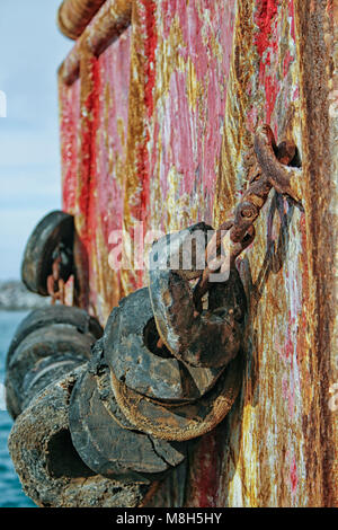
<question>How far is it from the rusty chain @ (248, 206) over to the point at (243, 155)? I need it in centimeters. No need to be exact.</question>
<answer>About 18 cm, straight-line.</answer>
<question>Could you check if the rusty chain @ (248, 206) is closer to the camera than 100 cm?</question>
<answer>No.</answer>
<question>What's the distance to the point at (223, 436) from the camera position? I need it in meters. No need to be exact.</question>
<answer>It's roughly 2.55 m from the lens.</answer>
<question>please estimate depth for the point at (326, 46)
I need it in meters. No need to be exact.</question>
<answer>I'd estimate 2.03 m.</answer>
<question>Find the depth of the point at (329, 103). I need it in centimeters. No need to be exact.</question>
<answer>The depth is 204 cm.</answer>
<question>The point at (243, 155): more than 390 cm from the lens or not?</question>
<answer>No.</answer>
